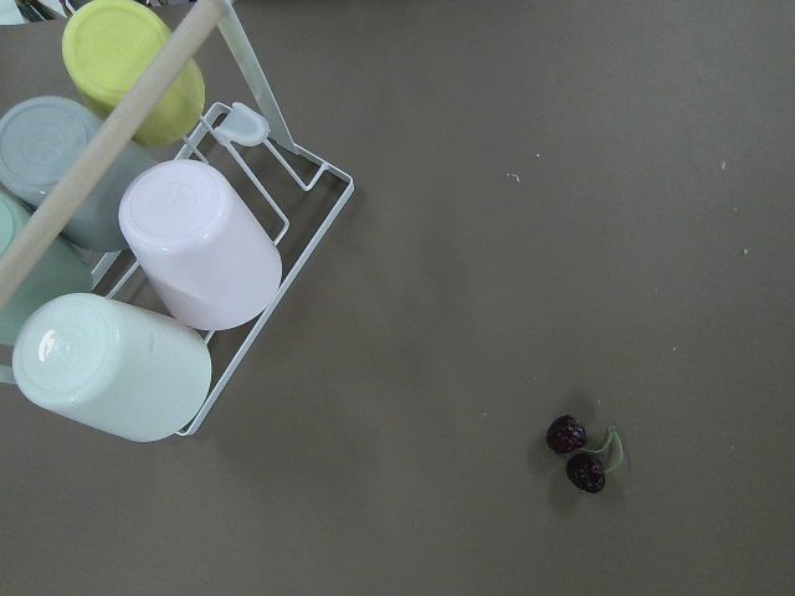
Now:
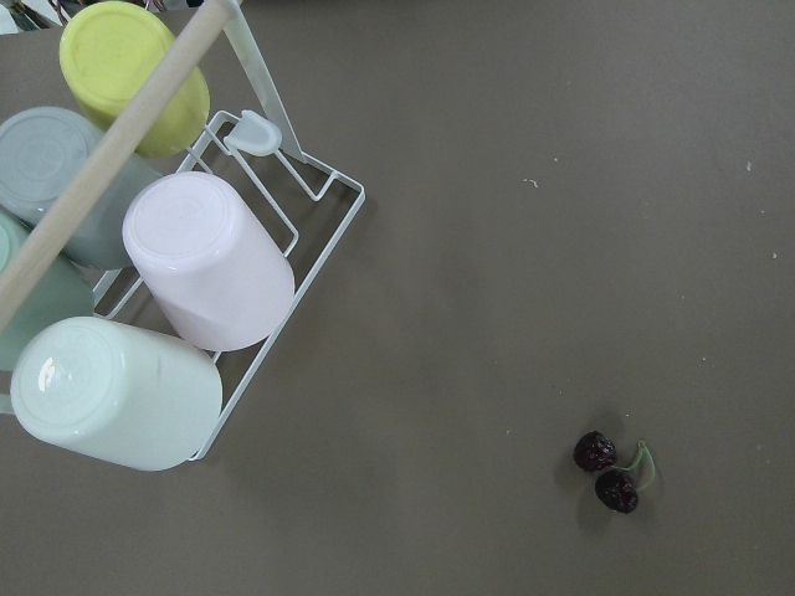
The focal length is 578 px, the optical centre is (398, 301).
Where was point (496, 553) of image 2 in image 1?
[470, 528]
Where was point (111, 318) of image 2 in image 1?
[109, 297]
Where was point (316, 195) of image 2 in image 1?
[306, 185]
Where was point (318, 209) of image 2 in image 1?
[308, 198]
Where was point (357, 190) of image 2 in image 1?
[346, 181]
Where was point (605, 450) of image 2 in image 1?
[575, 433]
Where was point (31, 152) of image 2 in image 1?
[34, 138]
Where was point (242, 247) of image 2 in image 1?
[231, 231]
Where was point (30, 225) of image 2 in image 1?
[32, 207]
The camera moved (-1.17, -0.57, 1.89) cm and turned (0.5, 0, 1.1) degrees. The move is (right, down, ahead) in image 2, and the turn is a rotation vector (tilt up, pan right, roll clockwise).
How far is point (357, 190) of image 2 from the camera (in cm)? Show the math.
Same point in image 1: (346, 181)
Lens distortion: small
With the camera's turn undone = (346, 181) rotated by (-0.5, 0, -1.1) degrees = (344, 187)
Disparity in x = 344 - 357 = -13 px
Pixels from centre = 344 - 398 = -54 px
Depth = (focal length × move right - pixels from centre × move ahead) / disparity = (578 × (-1.17) - (-54) × 1.89) / (-13) = (-676.26 - (-102.06)) / (-13) = -574.2 / (-13) = 44.2 cm
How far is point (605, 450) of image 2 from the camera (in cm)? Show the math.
Same point in image 1: (575, 433)
Lens distortion: small
With the camera's turn undone = (575, 433) rotated by (-0.5, 0, -1.1) degrees = (578, 435)
Disparity in x = 578 - 605 = -27 px
Pixels from centre = 578 - 398 = 180 px
Depth = (focal length × move right - pixels from centre × move ahead) / disparity = (578 × (-1.17) - 180 × 1.89) / (-27) = (-676.26 - 340.2) / (-27) = -1016.46 / (-27) = 37.6 cm
